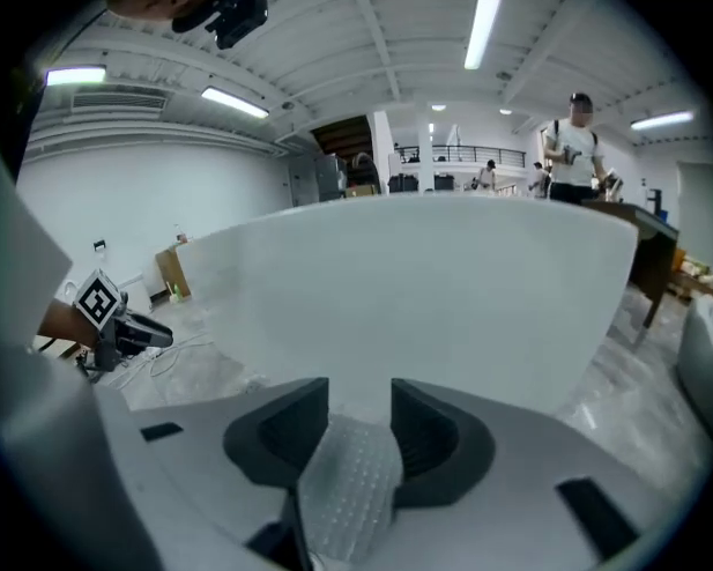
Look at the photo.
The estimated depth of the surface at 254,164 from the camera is 118.0 in.
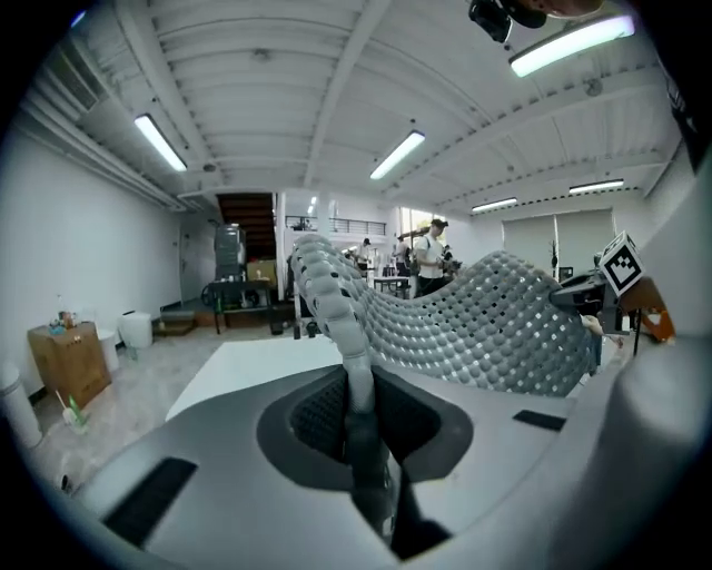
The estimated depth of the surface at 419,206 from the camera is 156.1 in.
